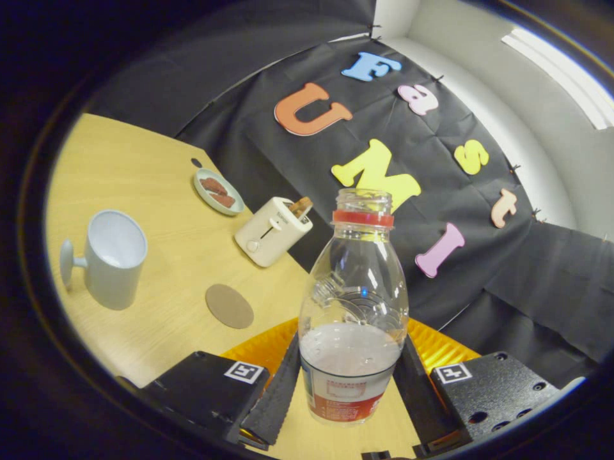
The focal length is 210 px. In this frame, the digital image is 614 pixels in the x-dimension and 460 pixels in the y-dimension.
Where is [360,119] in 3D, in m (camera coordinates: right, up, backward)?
(0.205, 0.563, -0.779)

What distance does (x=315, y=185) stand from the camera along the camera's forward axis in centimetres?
79.8

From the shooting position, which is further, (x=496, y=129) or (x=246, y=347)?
(x=496, y=129)

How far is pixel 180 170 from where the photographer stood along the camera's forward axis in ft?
1.77

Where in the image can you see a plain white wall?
(575, 166)

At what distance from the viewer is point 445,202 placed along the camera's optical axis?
2.588 feet

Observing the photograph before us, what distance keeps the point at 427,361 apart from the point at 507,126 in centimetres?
178.9

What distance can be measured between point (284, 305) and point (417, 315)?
0.75 meters

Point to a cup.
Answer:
(109, 259)

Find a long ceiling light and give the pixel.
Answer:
[562, 76]

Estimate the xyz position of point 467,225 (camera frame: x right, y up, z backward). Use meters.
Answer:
(0.754, 0.032, -0.787)

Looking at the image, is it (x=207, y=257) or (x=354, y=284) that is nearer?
(x=354, y=284)

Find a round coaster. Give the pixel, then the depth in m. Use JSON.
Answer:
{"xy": [229, 306], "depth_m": 0.303}

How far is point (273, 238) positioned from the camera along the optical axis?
0.47 m

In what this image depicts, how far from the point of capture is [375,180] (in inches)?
31.25

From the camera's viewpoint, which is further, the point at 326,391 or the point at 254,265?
the point at 254,265

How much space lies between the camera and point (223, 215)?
1.873 ft

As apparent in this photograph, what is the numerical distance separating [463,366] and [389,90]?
117.5cm

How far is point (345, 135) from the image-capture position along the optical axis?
78.5 cm

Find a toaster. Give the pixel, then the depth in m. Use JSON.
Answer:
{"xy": [271, 231], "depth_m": 0.465}

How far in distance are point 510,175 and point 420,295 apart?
1.01 meters

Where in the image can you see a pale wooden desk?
(146, 268)

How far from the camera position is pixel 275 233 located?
465mm
